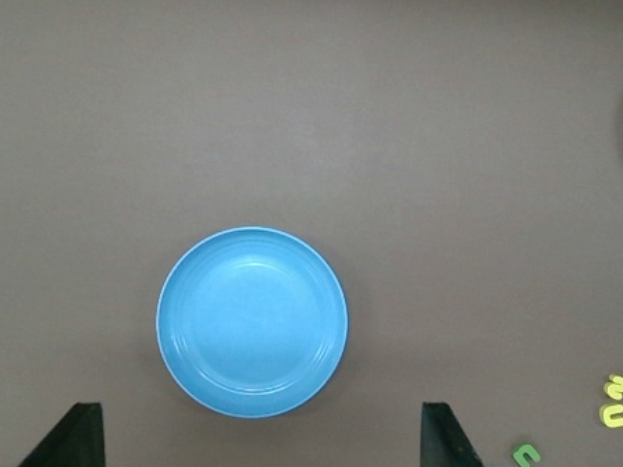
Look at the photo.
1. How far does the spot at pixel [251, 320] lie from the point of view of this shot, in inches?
Close to 22.7in.
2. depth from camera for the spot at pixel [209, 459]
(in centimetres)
Approximately 58.4cm.
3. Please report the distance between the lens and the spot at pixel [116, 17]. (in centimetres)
About 57.2cm.
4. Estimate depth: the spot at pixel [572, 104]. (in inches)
Looks like 23.3in.
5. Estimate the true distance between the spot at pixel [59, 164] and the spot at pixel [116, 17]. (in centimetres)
Somewhere around 17.3cm.
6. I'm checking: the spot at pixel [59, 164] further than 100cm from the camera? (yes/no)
no
